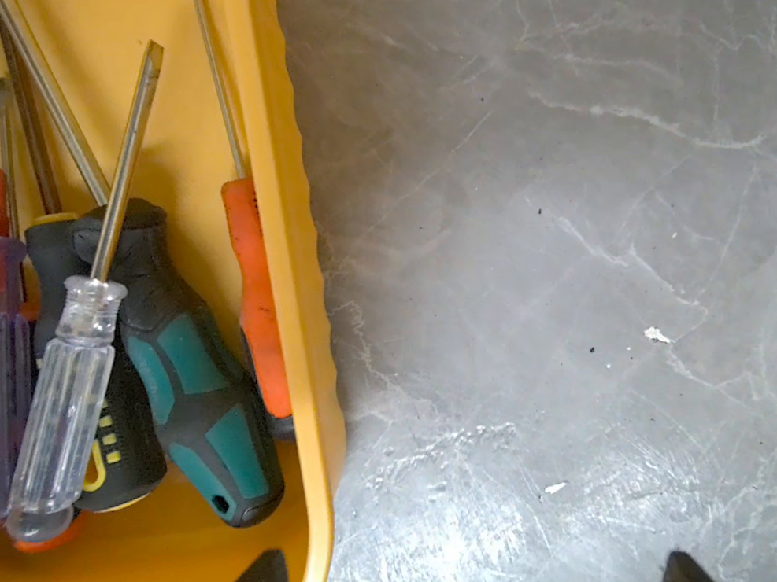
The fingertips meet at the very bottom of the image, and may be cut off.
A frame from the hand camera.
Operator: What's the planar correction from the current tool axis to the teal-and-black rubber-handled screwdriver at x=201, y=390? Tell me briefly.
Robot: Shift 8.5 centimetres to the left and 2.0 centimetres down.
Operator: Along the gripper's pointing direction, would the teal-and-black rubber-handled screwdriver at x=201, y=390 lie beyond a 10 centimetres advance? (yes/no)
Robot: no
